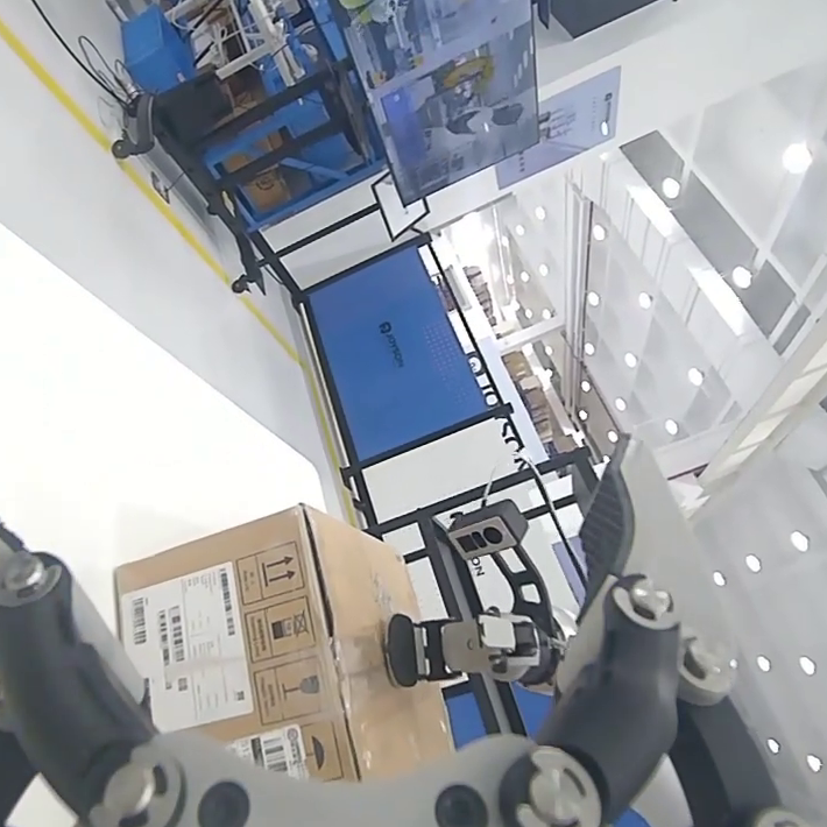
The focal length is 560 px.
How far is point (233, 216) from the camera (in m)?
3.212
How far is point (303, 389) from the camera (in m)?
3.600
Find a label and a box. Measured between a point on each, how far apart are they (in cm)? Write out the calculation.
Label: pixel (184, 627), depth ≈ 39.0 cm
Box: pixel (252, 631), depth ≈ 37.3 cm
Offset across the image ≈ 5.1 cm
Depth offset = 39.0 - 37.3 = 1.7 cm
Distance = √(offset across the image² + depth offset²) = √(5.1² + 1.7²) = 5.4 cm
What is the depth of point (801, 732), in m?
4.793
